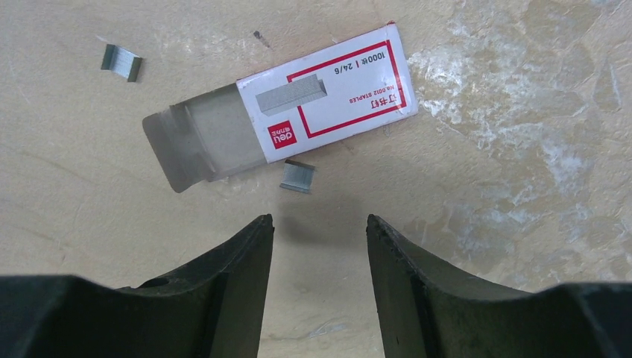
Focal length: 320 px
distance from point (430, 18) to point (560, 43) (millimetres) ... 57
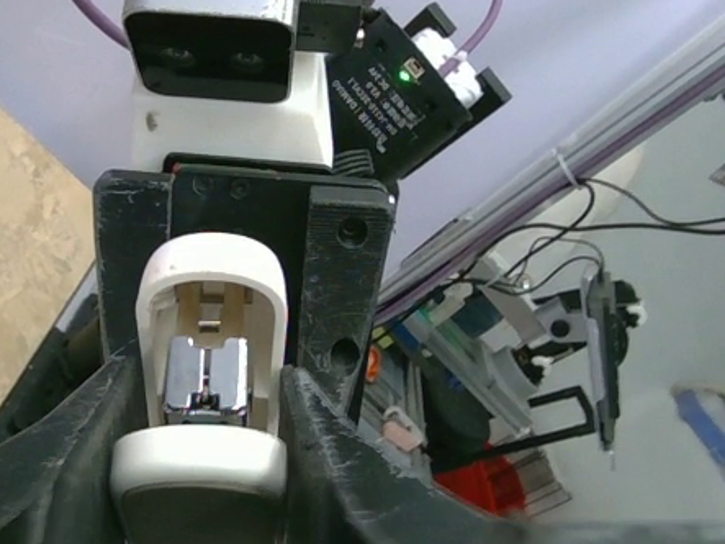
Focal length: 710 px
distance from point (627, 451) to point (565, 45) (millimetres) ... 2533
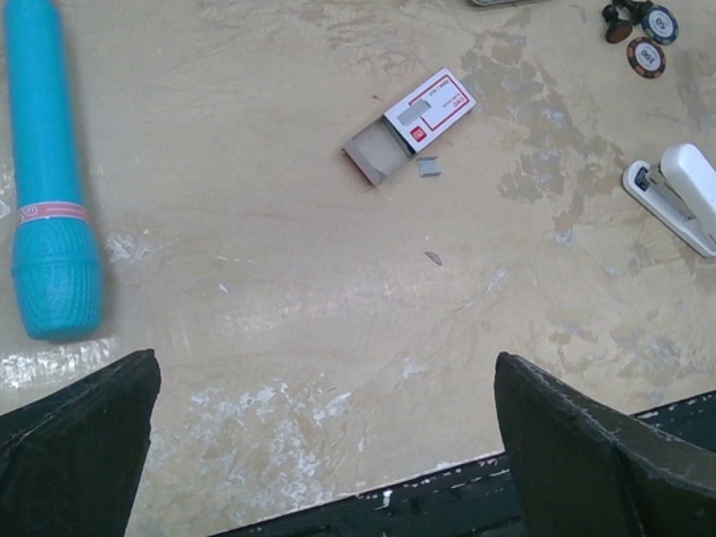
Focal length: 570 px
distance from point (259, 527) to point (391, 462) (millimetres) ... 90
